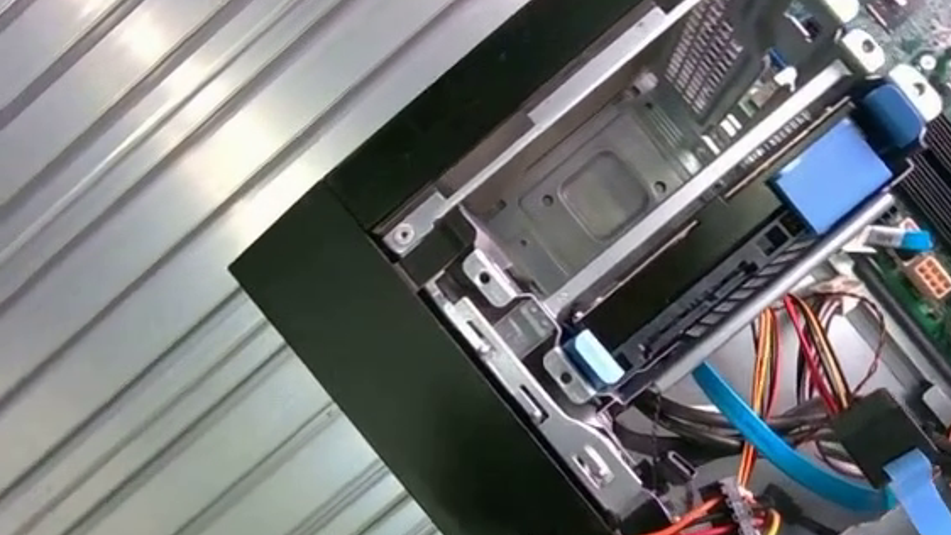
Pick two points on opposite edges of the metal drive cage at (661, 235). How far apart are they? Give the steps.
Real span ≈ 13.7 cm
Endpoints: (495, 378), (880, 49)
Span in the image = √((880 - 495)² + (378 - 49)²) = 506 px
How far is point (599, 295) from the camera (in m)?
0.196
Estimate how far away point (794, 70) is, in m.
0.214
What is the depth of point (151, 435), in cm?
36.0
